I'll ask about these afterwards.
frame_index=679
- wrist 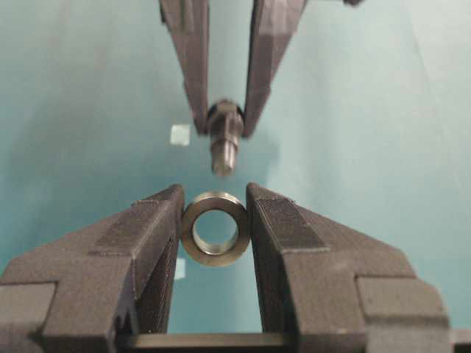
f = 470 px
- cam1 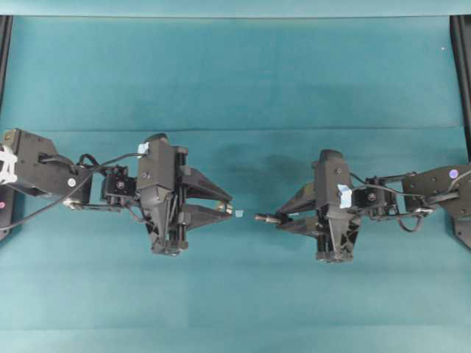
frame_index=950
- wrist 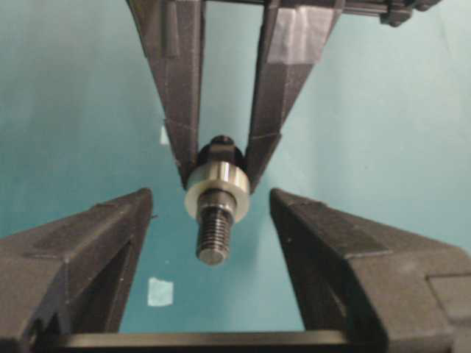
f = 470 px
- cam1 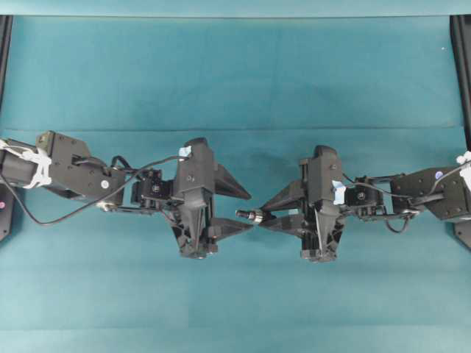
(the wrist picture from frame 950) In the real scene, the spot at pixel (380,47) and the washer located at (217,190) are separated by 8.0 in, point to point.
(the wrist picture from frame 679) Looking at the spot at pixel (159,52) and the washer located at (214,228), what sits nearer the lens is the washer located at (214,228).
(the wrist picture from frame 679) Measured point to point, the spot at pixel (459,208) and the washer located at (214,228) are 6.4 in apart.
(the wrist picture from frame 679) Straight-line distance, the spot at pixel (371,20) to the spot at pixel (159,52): 7.0 in.
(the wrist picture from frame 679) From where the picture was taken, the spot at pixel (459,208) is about 12.1 in away.
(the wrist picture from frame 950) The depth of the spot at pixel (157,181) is 10.2 in.
